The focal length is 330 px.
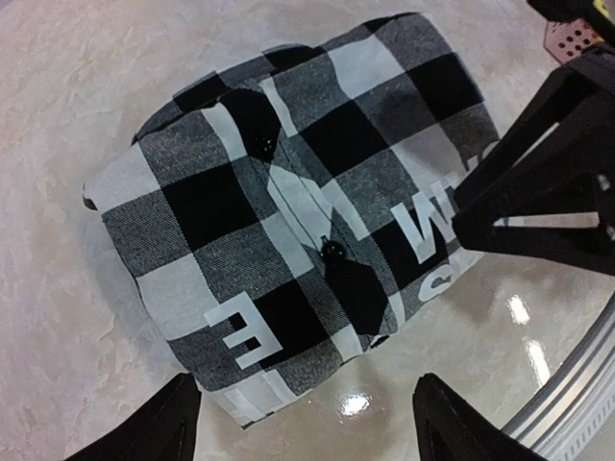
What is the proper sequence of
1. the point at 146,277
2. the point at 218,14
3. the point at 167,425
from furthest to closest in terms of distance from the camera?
the point at 218,14
the point at 146,277
the point at 167,425

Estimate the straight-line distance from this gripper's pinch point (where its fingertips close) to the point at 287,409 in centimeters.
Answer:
14.4

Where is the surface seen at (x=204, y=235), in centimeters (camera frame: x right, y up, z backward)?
(-5.1, -0.5, -16.0)

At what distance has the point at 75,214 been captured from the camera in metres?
0.215

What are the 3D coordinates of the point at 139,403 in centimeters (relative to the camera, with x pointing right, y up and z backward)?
(-12.5, -13.5, -20.1)

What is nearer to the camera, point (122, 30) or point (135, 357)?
point (135, 357)

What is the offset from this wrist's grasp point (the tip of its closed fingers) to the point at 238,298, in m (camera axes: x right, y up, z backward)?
(-0.032, 0.018, -0.061)

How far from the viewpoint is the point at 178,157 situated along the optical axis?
0.158 metres

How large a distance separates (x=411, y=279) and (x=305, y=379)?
0.081m

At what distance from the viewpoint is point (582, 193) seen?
10.8 centimetres

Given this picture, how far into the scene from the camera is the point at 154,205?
0.153 metres

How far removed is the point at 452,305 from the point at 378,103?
162 mm

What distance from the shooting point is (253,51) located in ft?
0.809

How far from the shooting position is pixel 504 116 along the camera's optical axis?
26.4 cm

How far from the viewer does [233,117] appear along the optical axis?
166 mm

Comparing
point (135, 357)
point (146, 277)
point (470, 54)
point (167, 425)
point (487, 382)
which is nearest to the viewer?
point (167, 425)

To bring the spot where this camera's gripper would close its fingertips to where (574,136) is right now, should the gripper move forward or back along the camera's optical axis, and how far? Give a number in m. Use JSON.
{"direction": "back", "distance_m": 0.022}

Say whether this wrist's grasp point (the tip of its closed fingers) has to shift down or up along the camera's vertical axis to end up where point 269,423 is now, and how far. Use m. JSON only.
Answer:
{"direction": "down", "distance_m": 0.091}

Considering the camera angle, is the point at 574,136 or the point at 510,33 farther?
the point at 510,33

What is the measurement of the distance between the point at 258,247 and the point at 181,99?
0.133m

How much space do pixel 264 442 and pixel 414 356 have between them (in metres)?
0.130

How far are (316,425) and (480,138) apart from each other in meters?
0.230

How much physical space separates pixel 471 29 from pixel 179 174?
0.328m

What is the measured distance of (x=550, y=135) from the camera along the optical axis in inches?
3.26

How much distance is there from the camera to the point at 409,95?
0.181 m

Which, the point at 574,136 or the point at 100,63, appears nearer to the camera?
the point at 574,136

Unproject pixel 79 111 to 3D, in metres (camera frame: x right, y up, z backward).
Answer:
(-0.196, 0.099, -0.225)
